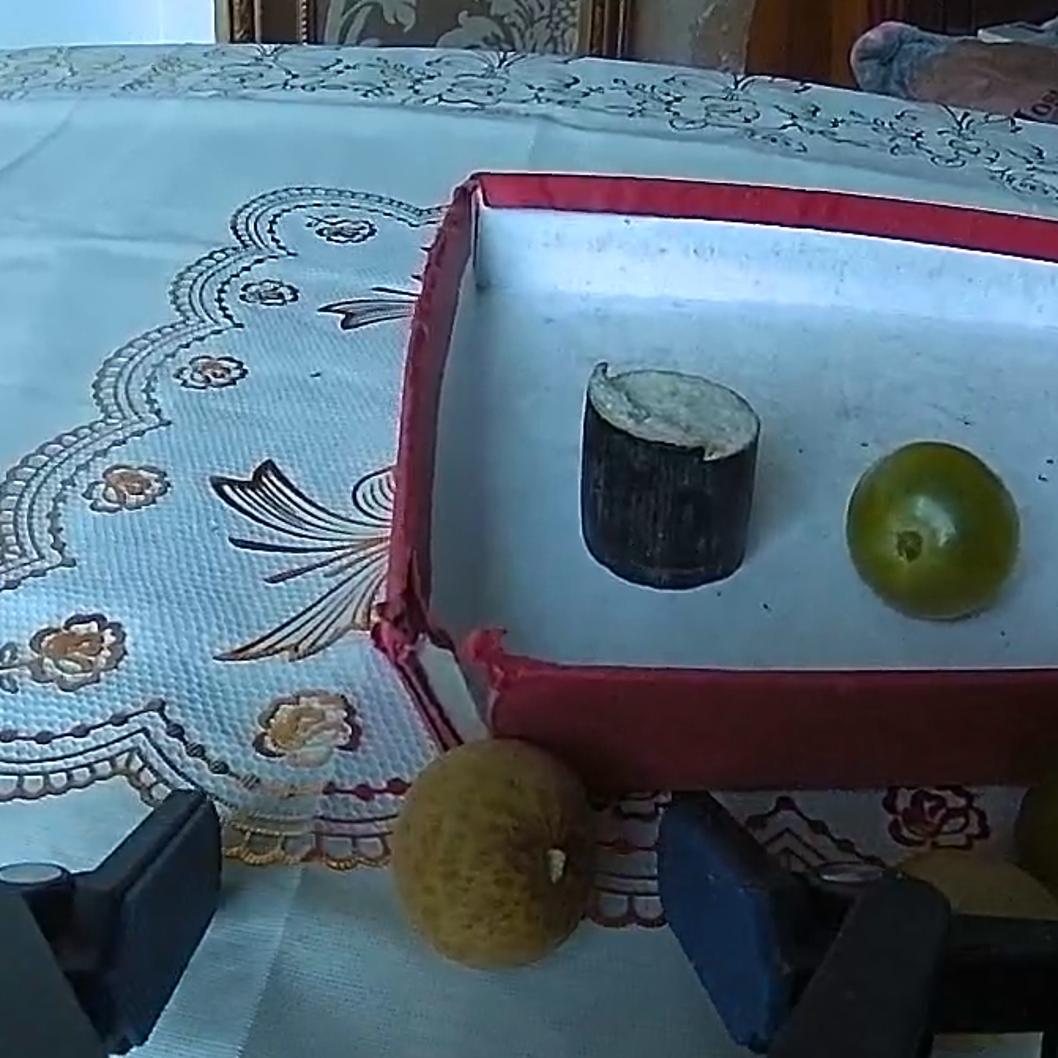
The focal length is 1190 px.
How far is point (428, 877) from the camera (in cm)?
14.9
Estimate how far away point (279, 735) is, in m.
0.190
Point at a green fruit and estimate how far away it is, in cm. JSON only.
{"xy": [929, 517], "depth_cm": 20.3}
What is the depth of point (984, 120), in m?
0.555
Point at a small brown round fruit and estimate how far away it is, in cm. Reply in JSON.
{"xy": [492, 838], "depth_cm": 14.7}
